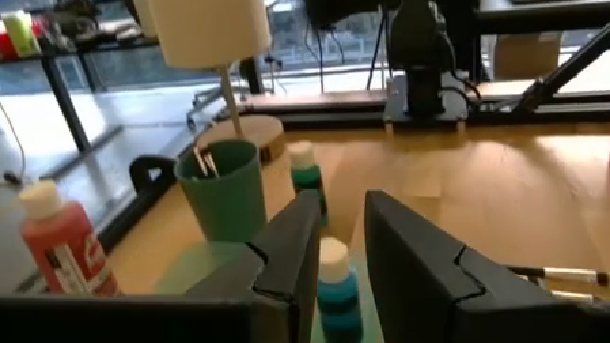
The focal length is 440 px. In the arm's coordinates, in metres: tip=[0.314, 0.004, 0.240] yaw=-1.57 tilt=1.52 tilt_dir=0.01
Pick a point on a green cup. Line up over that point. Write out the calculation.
Green cup: at (227, 189)
Spot straight below the gripper: below the image
Error right in the image ≈ -0.097 m
Error up in the image ≈ 0.263 m
Image right, in the arm's axes = (cos(yaw), sin(yaw)) = (cos(-1.57), sin(-1.57)) = (0.001, -1.000)
Image up, in the arm's axes = (-sin(yaw), cos(yaw)) = (1.000, 0.001)
Move = error right × image right + error up × image up = -0.097 × (0.001, -1.000) + 0.263 × (1.000, 0.001) = (0.263, 0.097) m
Goal = tip + move = (0.314, 0.004) + (0.263, 0.097) = (0.577, 0.101) m
Length of the move = √(0.263² + 0.097²) = 0.280 m
Lined up before moving (within 0.02 m)? 0.280 ≥ 0.02, so no
